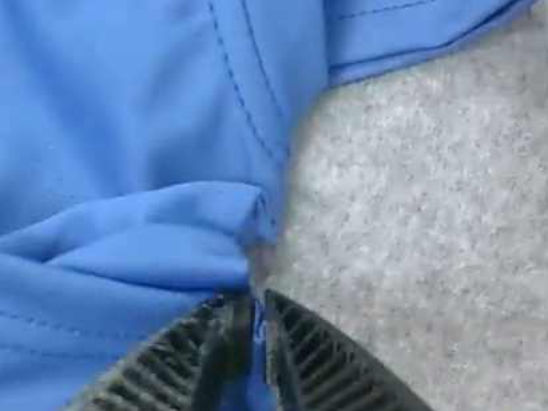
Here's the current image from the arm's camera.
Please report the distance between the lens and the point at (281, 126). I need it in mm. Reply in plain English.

Along the camera's viewing axis, the point at (281, 126) is 130 millimeters out.

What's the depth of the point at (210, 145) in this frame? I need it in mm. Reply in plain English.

Looking through the camera, the point at (210, 145) is about 128 millimeters away.

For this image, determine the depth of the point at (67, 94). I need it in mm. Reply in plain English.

The camera is separated from the point at (67, 94) by 129 millimeters.

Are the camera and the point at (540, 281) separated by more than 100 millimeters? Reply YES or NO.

YES.

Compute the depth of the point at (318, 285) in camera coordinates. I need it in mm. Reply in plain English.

From the viewpoint of this photo, the point at (318, 285) is 137 millimeters away.

